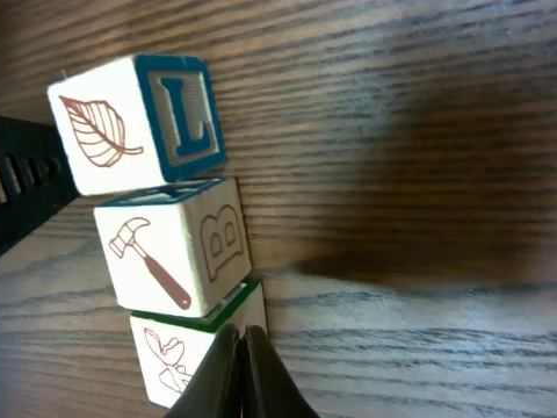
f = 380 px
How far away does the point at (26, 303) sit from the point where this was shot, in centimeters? 17.8
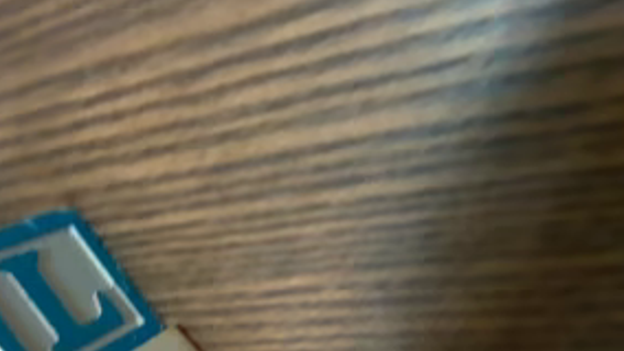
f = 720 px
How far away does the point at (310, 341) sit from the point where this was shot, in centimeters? 11.8
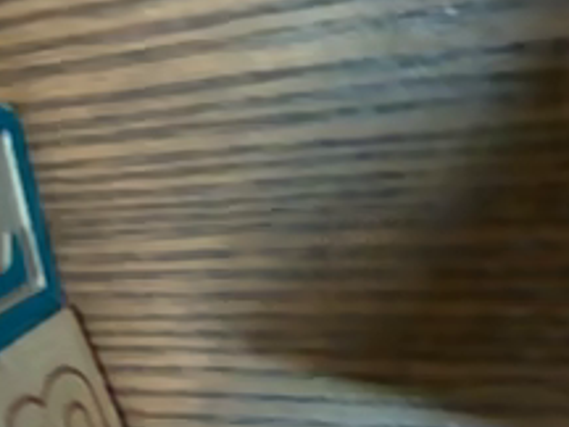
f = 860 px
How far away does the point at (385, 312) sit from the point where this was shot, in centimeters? 10.8
